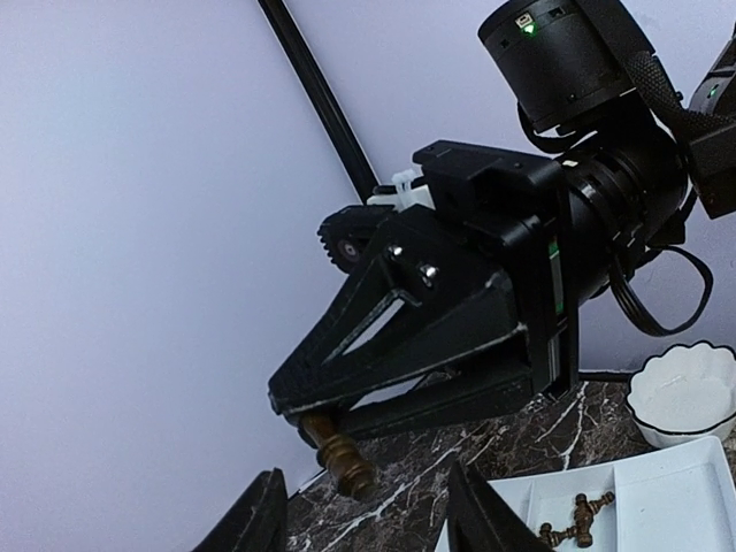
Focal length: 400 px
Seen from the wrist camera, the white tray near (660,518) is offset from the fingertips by 25.3 cm to the right.
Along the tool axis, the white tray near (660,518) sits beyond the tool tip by 5.8 cm.
